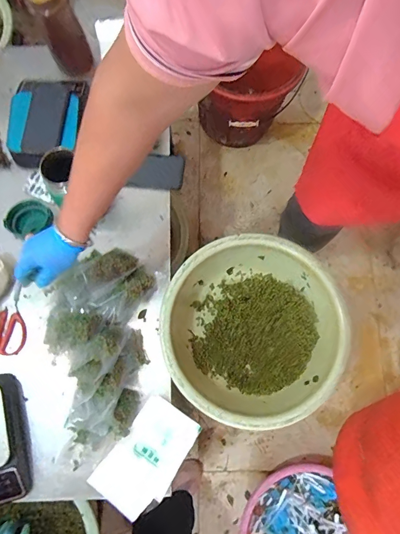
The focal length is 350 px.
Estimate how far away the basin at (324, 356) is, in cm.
76.4
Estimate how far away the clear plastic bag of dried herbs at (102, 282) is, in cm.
68.6
